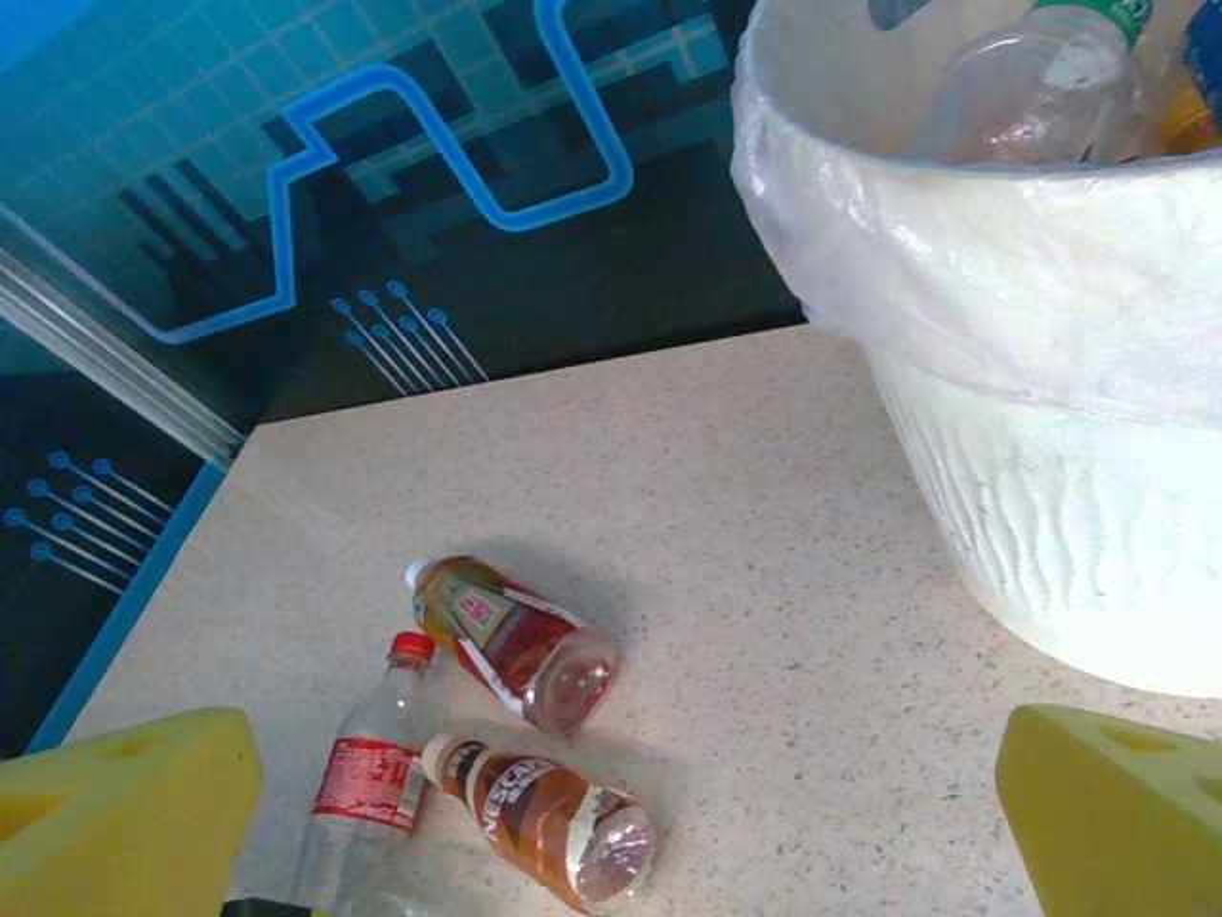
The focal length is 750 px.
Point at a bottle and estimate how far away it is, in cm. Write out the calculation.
Position in the image: (548, 667)
Endpoints: (476, 675), (532, 591)
Span in pixels = √((532 - 476)² + (675 - 591)²) = 101 px
Actual span ≈ 6.1 cm
Distance = focal length × actual span / span in pixels = 750 × 6.1 / 101 = 45.3 cm
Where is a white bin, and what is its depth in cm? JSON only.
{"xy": [1033, 314], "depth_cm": 17.5}
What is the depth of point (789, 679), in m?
0.424
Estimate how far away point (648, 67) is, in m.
0.468
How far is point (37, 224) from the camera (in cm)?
71.4
